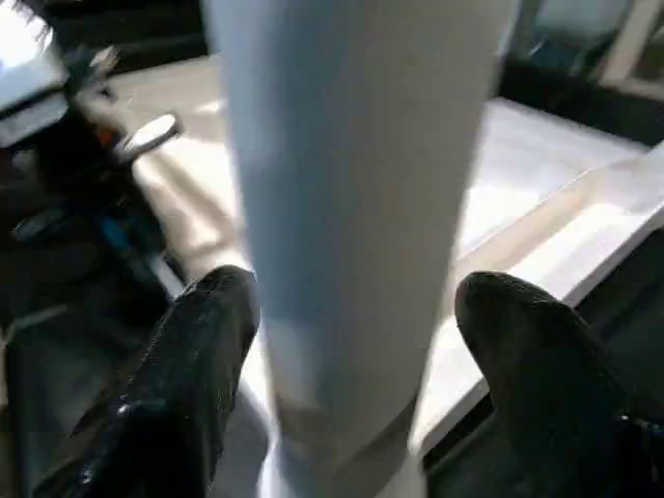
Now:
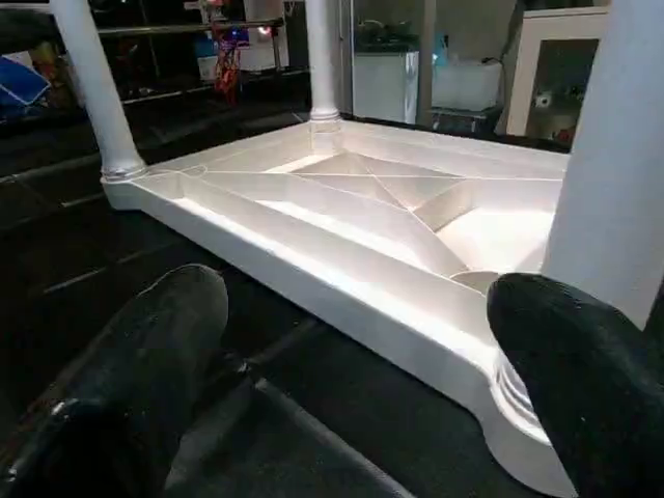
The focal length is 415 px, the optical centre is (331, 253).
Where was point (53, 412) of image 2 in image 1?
on the gripper
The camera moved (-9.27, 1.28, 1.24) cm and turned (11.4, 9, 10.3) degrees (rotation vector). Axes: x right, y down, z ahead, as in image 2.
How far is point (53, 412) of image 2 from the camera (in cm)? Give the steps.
Same point in image 1: it moves with the camera, so can't triangulate
Depth by eye ≈ 5.7 cm
